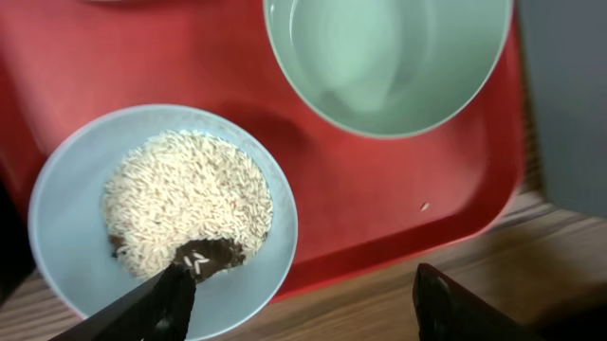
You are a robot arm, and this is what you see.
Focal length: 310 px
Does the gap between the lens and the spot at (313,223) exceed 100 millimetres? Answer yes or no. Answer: yes
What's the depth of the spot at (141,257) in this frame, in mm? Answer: 171 millimetres, roughly.
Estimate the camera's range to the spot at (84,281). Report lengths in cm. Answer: Around 15.1 centimetres.
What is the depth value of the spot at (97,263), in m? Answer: Roughly 0.161 metres from the viewpoint.
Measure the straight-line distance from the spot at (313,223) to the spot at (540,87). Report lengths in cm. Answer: Approximately 17.7 centimetres.
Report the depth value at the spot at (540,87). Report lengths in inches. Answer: The depth is 8.0 inches.
